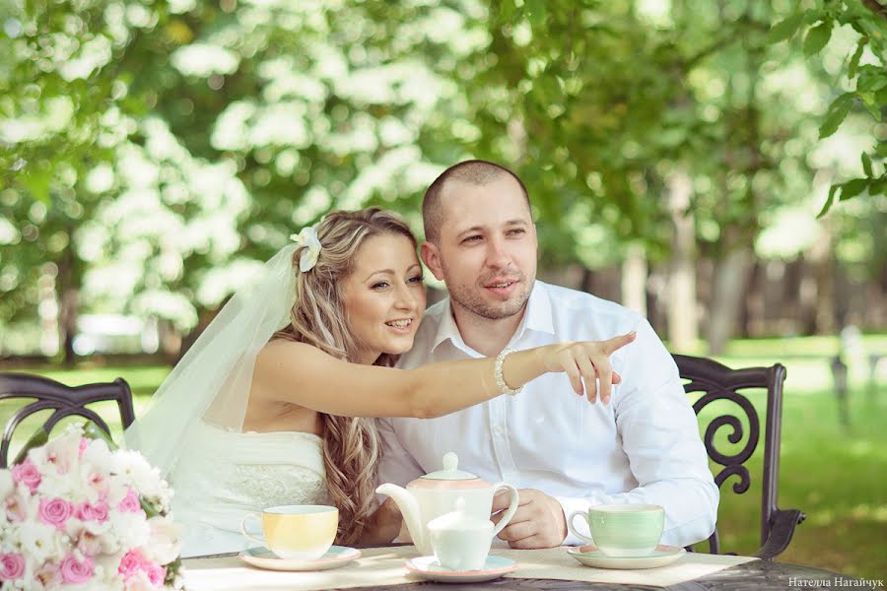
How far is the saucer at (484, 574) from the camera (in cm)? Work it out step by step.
Edge pixels: (406, 568), (515, 567)
Actual size ≈ 25.5 cm
Size in the image = sqrt((515 - 406)^2 + (568 - 567)^2) = 109 px
Focal length ≈ 1140 px
Depth = focal length * actual size / size in the image = 1140 * 25.5 / 109 = 266.7 cm
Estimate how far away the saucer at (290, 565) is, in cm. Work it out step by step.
Edge pixels: (240, 558), (360, 555)
Actual size ≈ 30.6 cm
Size in the image = sqrt((360 - 240)^2 + (558 - 555)^2) = 120 px
Depth = focal length * actual size / size in the image = 1140 * 30.6 / 120 = 290.7 cm
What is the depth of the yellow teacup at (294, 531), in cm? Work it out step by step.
Edge pixels: (249, 535), (335, 538)
Actual size ≈ 21.5 cm
Size in the image = sqrt((335 - 249)^2 + (538 - 535)^2) = 86 px
Depth = focal length * actual size / size in the image = 1140 * 21.5 / 86 = 285.0 cm
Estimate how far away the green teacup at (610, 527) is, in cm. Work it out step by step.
Edge pixels: (568, 529), (663, 529)
Actual size ≈ 23.1 cm
Size in the image = 663 - 568 = 95 px
Depth = focal length * actual size / size in the image = 1140 * 23.1 / 95 = 277.2 cm
